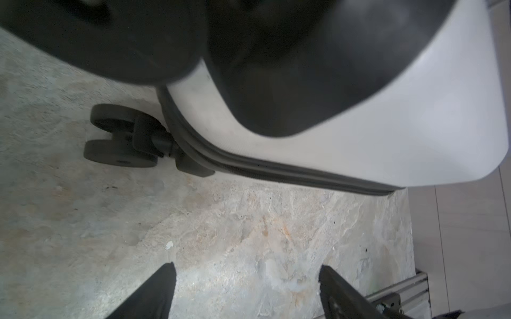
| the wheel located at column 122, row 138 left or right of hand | Left |
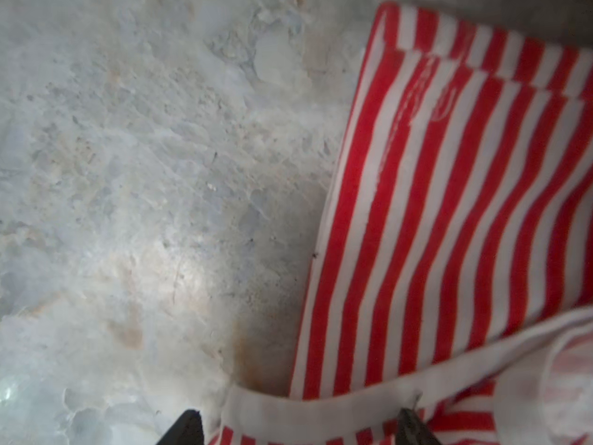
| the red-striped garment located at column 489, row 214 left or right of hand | Right |
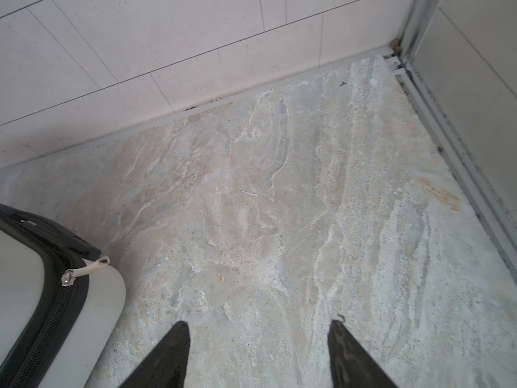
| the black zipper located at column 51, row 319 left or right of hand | Left |
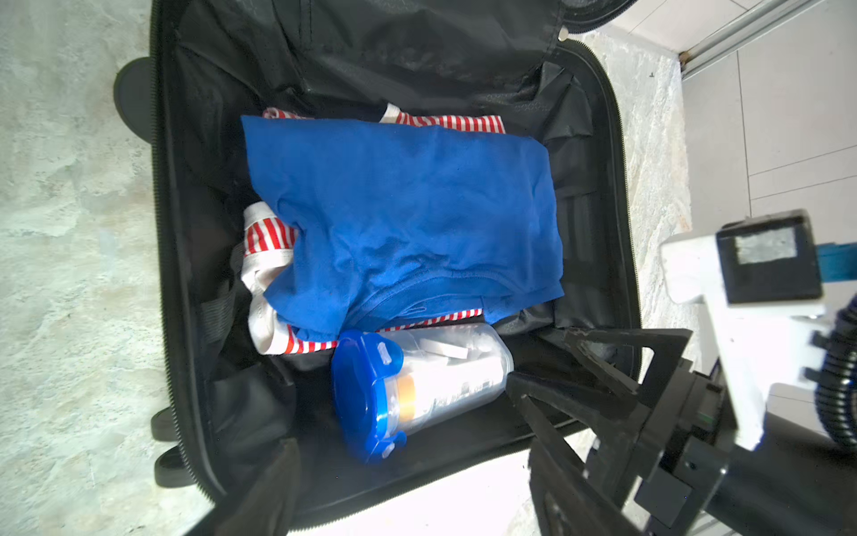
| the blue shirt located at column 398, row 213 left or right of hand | Left |
